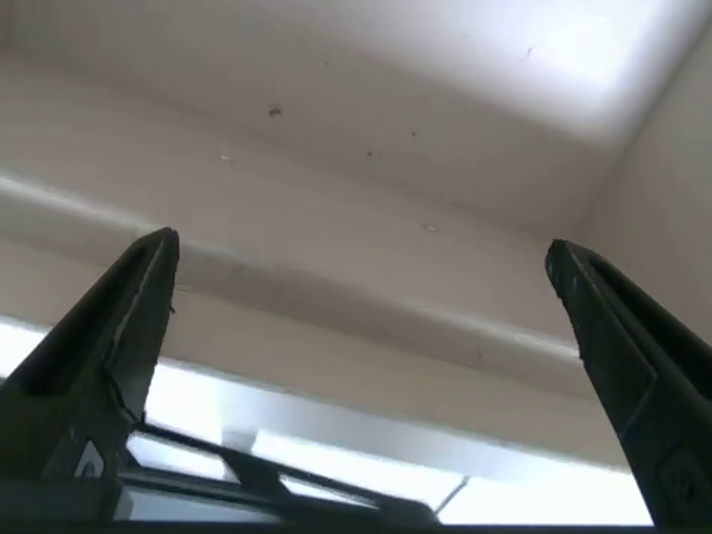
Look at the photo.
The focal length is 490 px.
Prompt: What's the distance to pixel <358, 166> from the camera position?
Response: 27.4 cm

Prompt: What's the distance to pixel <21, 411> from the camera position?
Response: 8.0 cm

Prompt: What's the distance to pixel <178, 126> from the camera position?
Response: 23.4 cm

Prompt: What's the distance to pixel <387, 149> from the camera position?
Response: 27.1 cm

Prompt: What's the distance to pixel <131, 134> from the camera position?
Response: 21.0 cm

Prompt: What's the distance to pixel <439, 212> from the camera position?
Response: 26.8 cm

